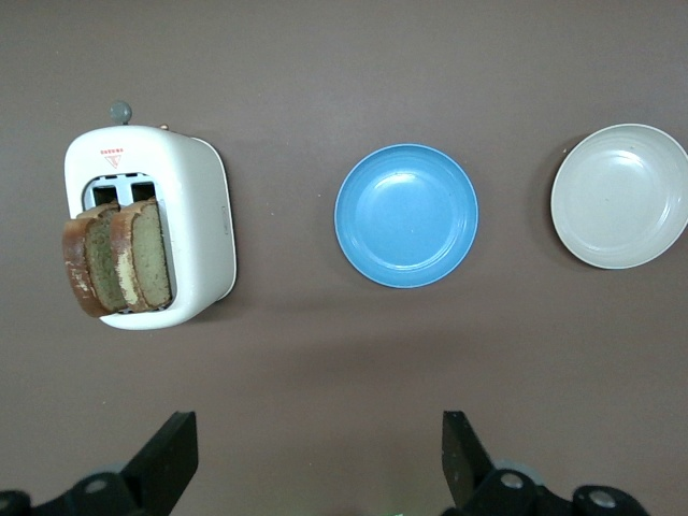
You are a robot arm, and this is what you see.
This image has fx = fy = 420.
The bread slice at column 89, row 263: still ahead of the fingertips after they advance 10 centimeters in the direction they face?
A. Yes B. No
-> A
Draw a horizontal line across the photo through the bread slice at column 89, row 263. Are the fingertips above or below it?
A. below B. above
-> A
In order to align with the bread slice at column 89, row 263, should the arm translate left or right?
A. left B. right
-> A
